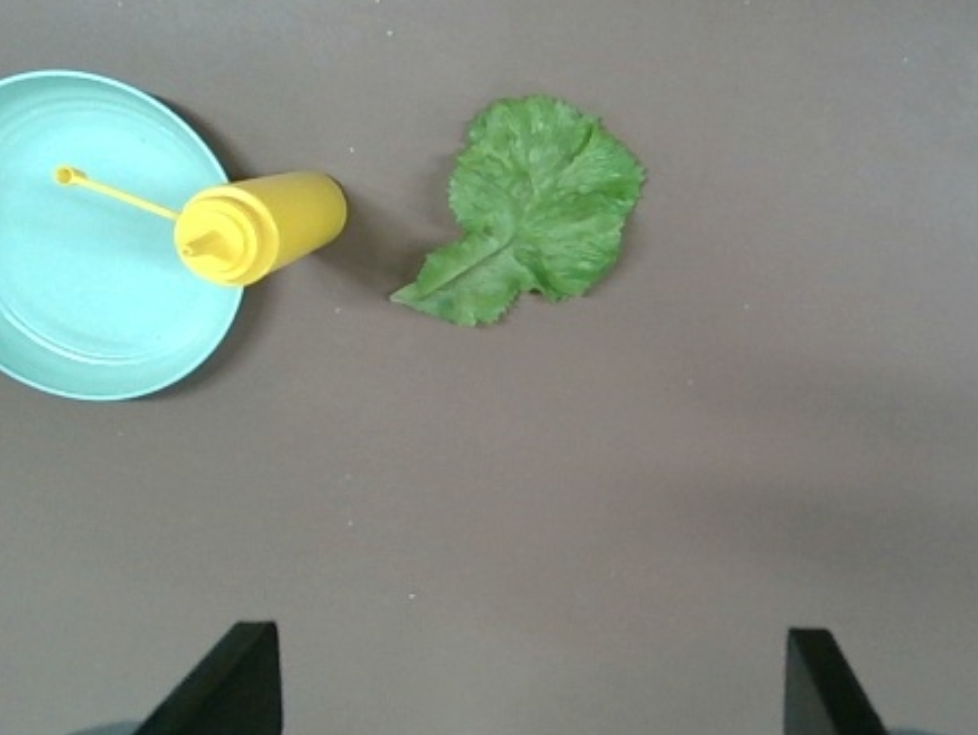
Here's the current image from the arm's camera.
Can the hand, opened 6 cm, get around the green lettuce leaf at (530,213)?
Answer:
No.
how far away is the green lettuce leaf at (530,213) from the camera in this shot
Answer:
53.2 cm.
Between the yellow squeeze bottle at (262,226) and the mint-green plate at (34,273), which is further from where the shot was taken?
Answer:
The mint-green plate.
